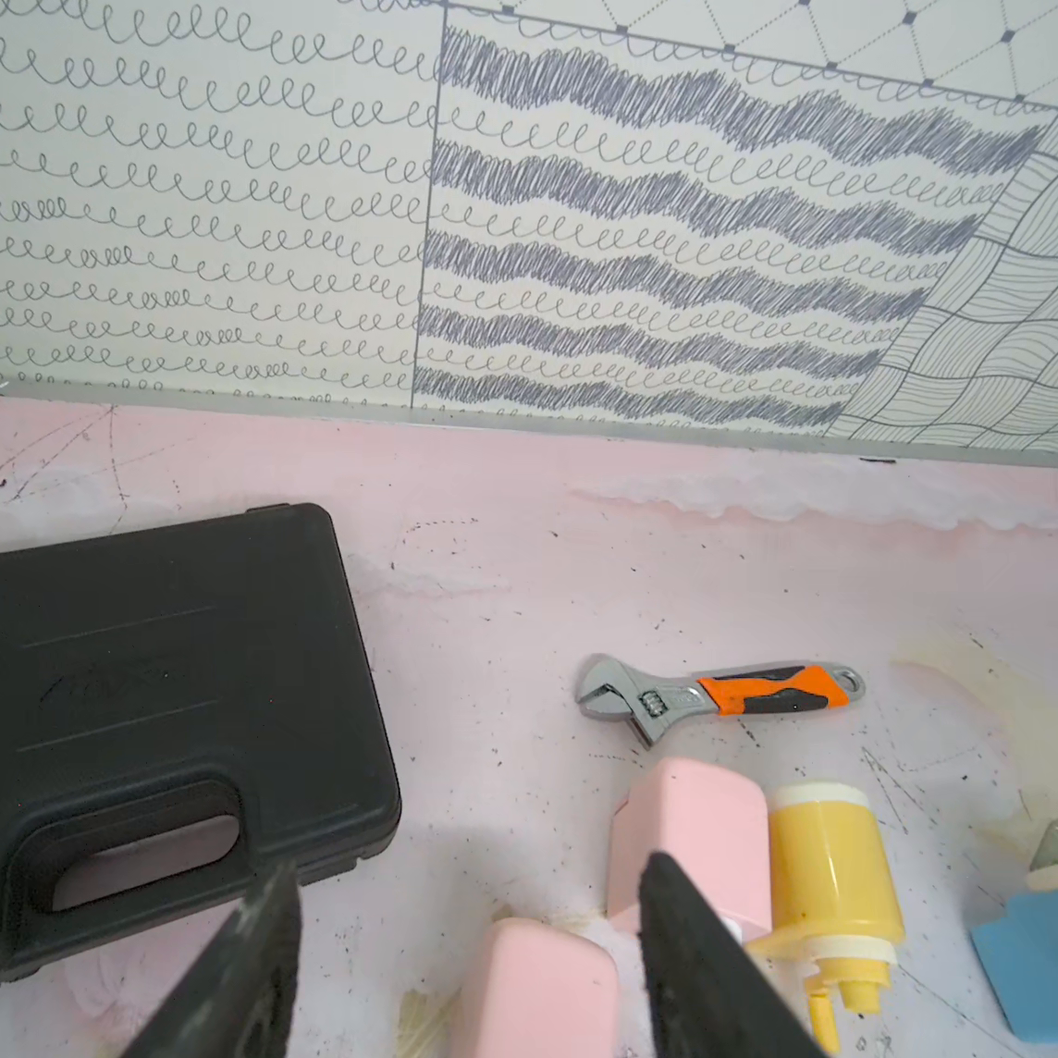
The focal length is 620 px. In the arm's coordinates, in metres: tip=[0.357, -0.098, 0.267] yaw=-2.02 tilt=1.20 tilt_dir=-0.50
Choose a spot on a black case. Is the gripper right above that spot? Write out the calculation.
Black case: at (86, 750)
Where the gripper would land: (395, 1051)
Gap right in the image ≈ -0.148 m
Gap up in the image ≈ 0.094 m
Image right, in the arm's axes = (cos(yaw), sin(yaw)) = (cos(-2.02), sin(-2.02)) = (-0.434, -0.901)
Image up, in the arm's axes = (-sin(yaw), cos(yaw)) = (0.901, -0.434)
Move = gap right × image right + gap up × image up = -0.148 × (-0.434, -0.901) + 0.094 × (0.901, -0.434) = (0.149, 0.093) m
Target = tip + move = (0.357, -0.098) + (0.149, 0.093) = (0.506, -0.005) m
Length of the move = √(0.149² + 0.093²) = 0.176 m
Lined up (within 0.02 m)? 0.176 ≥ 0.02, so no
